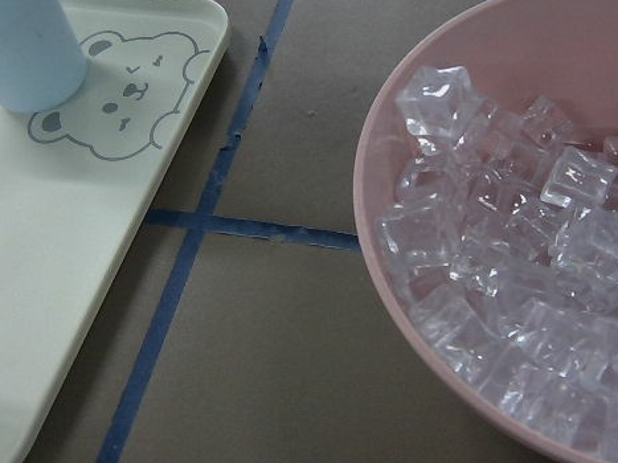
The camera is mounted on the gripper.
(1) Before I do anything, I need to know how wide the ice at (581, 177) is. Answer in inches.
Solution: 1.0
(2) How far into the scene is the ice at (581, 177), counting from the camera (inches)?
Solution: 10.4
